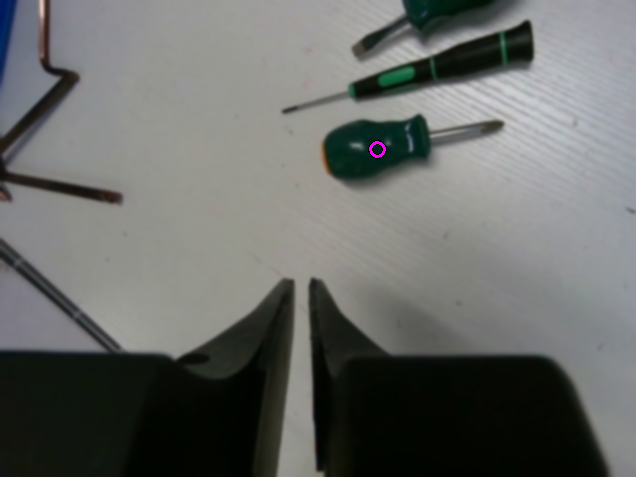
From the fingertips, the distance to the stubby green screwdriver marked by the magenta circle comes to 3.9 in.
